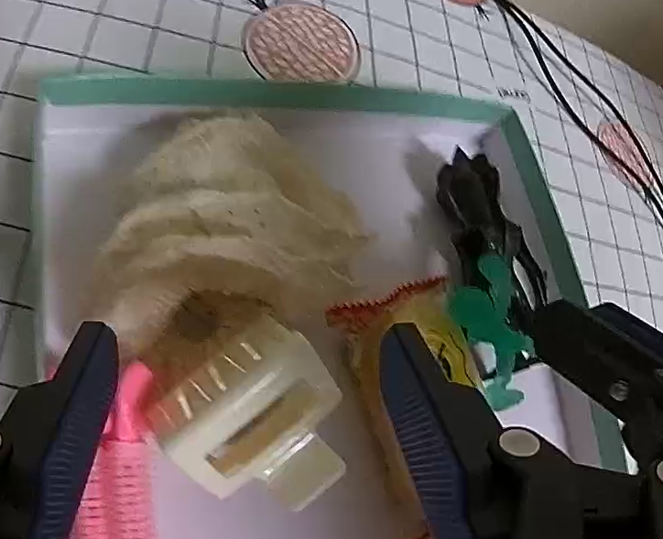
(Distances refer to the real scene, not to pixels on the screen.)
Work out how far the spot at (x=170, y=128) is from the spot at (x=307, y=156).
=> Best guess: 6.1 centimeters.
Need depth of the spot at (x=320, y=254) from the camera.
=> That's 17.9 centimeters.
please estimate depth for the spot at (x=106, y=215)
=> Its depth is about 19.5 centimeters.
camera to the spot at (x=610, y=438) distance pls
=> It's roughly 23.3 centimeters from the lens.
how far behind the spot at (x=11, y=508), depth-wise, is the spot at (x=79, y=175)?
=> It's 12.9 centimeters farther away.
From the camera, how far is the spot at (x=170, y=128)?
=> Somewhere near 21.5 centimeters.
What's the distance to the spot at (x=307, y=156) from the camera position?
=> 24.2 centimeters or so.
